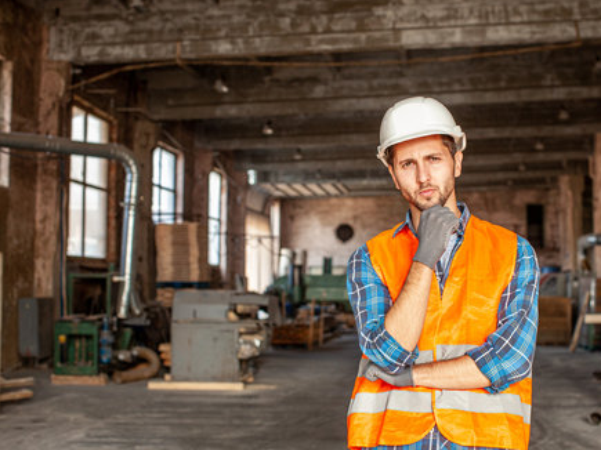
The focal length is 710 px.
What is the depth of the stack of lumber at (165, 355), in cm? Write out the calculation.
Edges: (164, 343), (165, 367)
Real size ~ 33.9 cm
Apparent size = sqrt((165 - 164)**2 + (367 - 343)**2) = 24 px
Depth = focal length * real size / apparent size = 710 * 33.9 / 24 = 1002.9 cm
